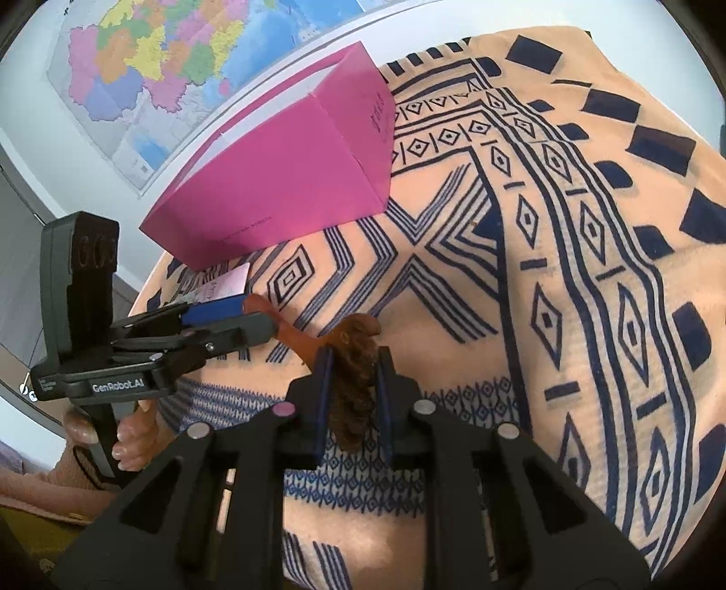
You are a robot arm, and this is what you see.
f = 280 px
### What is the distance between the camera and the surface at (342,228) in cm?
22.4

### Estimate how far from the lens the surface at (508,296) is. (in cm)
11.9

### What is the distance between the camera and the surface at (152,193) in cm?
62.6

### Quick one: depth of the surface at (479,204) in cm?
16.3

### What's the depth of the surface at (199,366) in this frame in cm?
12.9

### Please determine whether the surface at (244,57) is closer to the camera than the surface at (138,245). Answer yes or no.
yes

